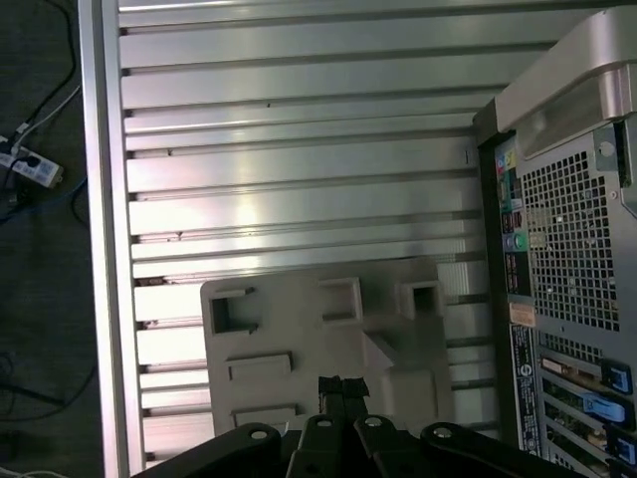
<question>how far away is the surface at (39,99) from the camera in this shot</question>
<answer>The camera is separated from the surface at (39,99) by 119.7cm.</answer>
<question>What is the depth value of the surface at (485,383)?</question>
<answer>From the viewpoint of this photo, the surface at (485,383) is 36.7cm away.</answer>
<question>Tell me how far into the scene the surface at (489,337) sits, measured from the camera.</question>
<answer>The surface at (489,337) has a depth from the camera of 36.7cm.</answer>
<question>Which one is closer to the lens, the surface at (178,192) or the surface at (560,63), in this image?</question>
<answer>In the depth comparison of the surface at (178,192) and the surface at (560,63), the closer one is the surface at (560,63).</answer>
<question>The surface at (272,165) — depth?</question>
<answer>The z-distance from the camera to the surface at (272,165) is 36.9cm.</answer>
